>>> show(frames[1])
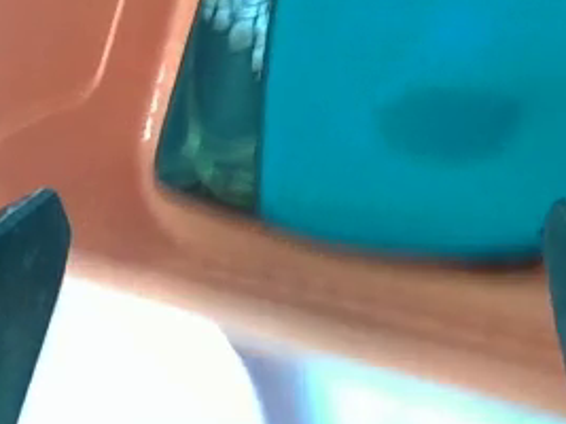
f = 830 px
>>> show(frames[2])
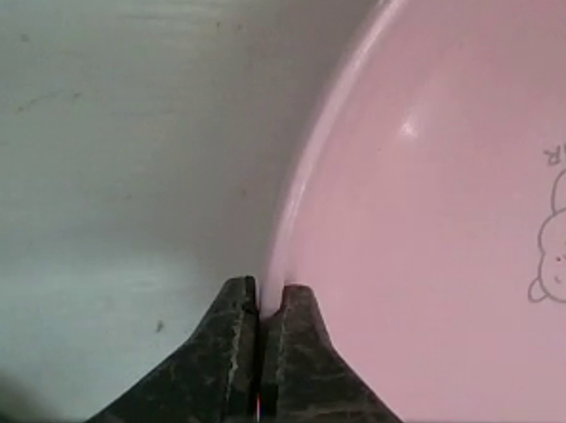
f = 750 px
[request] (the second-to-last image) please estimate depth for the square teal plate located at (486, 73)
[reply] It's roughly 31.8 centimeters from the lens.
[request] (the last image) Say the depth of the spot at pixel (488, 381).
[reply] I'd estimate 18.9 centimeters.
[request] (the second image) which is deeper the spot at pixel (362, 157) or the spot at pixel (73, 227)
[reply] My answer is the spot at pixel (73, 227).
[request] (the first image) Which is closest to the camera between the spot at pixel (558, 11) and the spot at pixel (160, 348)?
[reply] Looks like the spot at pixel (558, 11).
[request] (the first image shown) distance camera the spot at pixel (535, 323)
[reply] 32.0 centimeters or so.
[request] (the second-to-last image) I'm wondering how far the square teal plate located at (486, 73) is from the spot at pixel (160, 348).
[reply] 23.7 centimeters or so.
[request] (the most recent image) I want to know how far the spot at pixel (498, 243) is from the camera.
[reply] 17.7 centimeters from the camera.
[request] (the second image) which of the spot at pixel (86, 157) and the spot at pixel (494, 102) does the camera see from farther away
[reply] The spot at pixel (86, 157), it's more distant.
